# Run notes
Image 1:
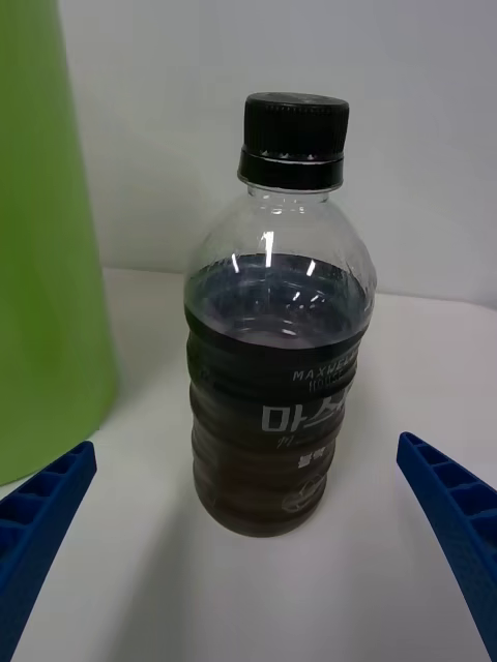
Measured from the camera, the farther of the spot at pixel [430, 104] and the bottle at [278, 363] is the spot at pixel [430, 104].
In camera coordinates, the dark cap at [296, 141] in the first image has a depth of 11.1 centimeters.
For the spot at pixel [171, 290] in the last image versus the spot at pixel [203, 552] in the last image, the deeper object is the spot at pixel [171, 290] in the last image.
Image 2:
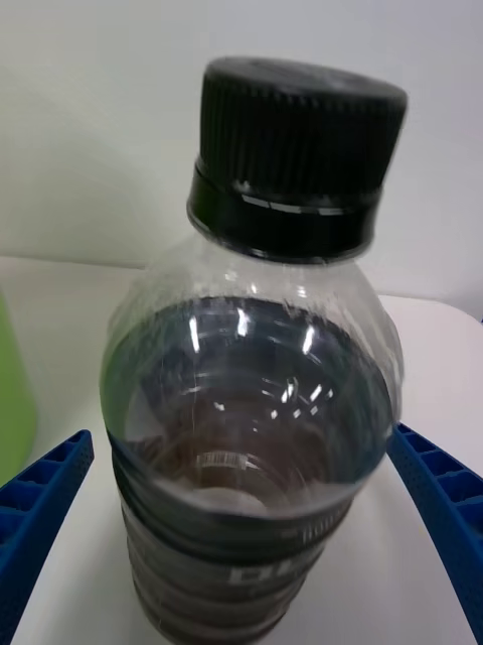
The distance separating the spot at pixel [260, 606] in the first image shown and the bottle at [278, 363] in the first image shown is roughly 11.3 centimeters.
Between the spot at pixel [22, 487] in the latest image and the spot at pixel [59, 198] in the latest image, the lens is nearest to the spot at pixel [22, 487] in the latest image.
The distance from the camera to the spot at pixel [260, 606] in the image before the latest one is 17.1 centimeters.
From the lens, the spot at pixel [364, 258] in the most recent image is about 35.1 centimeters away.
